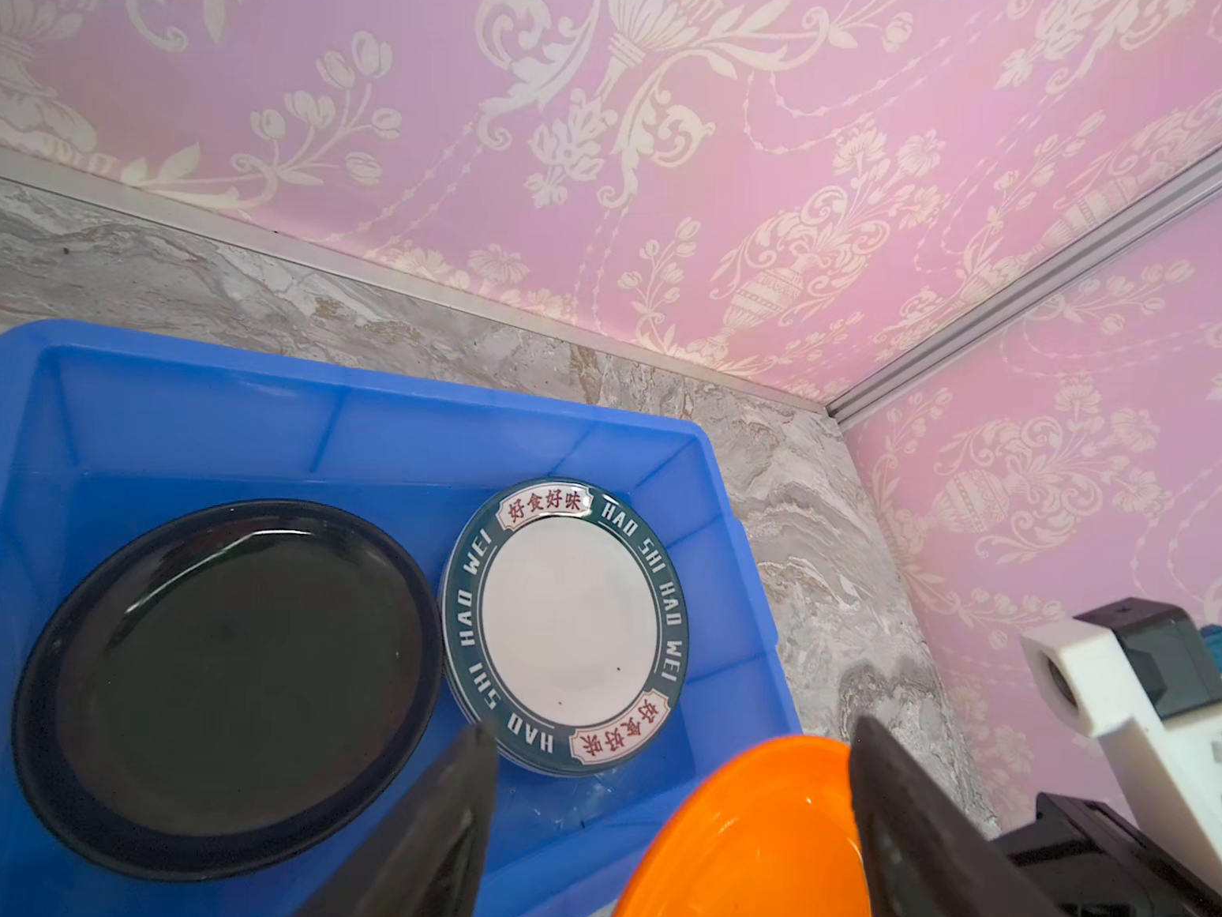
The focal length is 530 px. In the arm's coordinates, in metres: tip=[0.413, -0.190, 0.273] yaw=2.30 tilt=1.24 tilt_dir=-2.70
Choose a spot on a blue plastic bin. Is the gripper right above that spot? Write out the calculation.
Blue plastic bin: pixel (124, 430)
Spot straight below the gripper: (336, 842)
Offset right in the image ≈ -0.139 m
Offset up in the image ≈ 0.136 m
Image right, in the arm's axes = (cos(yaw), sin(yaw)) = (cos(2.30), sin(2.30)) = (-0.666, 0.746)
Image up, in the arm's axes = (-sin(yaw), cos(yaw)) = (-0.746, -0.666)
Move = offset right × image right + offset up × image up = -0.139 × (-0.666, 0.746) + 0.136 × (-0.746, -0.666) = (-0.009, -0.194) m
Goal = tip + move = (0.413, -0.190) + (-0.009, -0.194) = (0.404, -0.384) m
Distance to move = √((-0.009)² + (-0.194)²) = 0.194 m
Lined up (within 0.02 m)? 0.194 ≥ 0.02, so no
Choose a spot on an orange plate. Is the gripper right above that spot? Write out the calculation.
Orange plate: pixel (751, 858)
Spot straight below the gripper: (336, 842)
Offset right in the image ≈ 0.086 m
Offset up in the image ≈ -0.010 m
Image right, in the arm's axes = (cos(yaw), sin(yaw)) = (cos(2.30), sin(2.30)) = (-0.666, 0.746)
Image up, in the arm's axes = (-sin(yaw), cos(yaw)) = (-0.746, -0.666)
Move = offset right × image right + offset up × image up = 0.086 × (-0.666, 0.746) + (-0.010) × (-0.746, -0.666) = (-0.050, 0.071) m
Goal = tip + move = (0.413, -0.190) + (-0.050, 0.071) = (0.363, -0.119) m
Distance to move = √((-0.050)² + 0.071²) = 0.087 m
Lined up (within 0.02 m)? 0.087 ≥ 0.02, so no
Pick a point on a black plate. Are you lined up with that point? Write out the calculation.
Black plate: pixel (234, 670)
Spot straight below the gripper: (336, 842)
Offset right in the image ≈ -0.062 m
Offset up in the image ≈ 0.057 m
Image right, in the arm's axes = (cos(yaw), sin(yaw)) = (cos(2.30), sin(2.30)) = (-0.666, 0.746)
Image up, in the arm's axes = (-sin(yaw), cos(yaw)) = (-0.746, -0.666)
Move = offset right × image right + offset up × image up = -0.062 × (-0.666, 0.746) + 0.057 × (-0.746, -0.666) = (-0.001, -0.084) m
Goal = tip + move = (0.413, -0.190) + (-0.001, -0.084) = (0.412, -0.274) m
Distance to move = √((-0.001)² + (-0.084)²) = 0.084 m
Lined up (within 0.02 m)? 0.084 ≥ 0.02, so no
